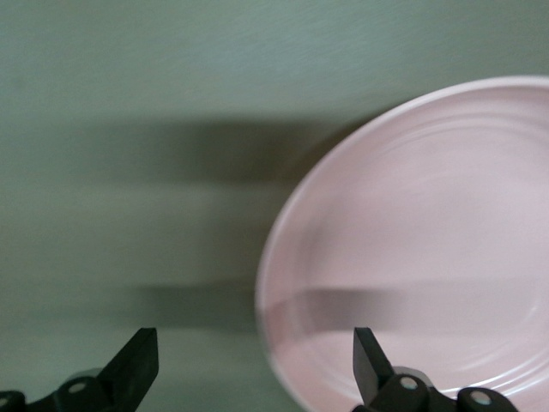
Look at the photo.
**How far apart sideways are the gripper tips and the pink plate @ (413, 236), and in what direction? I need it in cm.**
7.9cm to the right

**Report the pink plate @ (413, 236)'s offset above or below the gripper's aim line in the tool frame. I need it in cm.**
4.8cm up

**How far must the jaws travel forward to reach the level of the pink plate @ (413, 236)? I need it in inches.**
0.3in

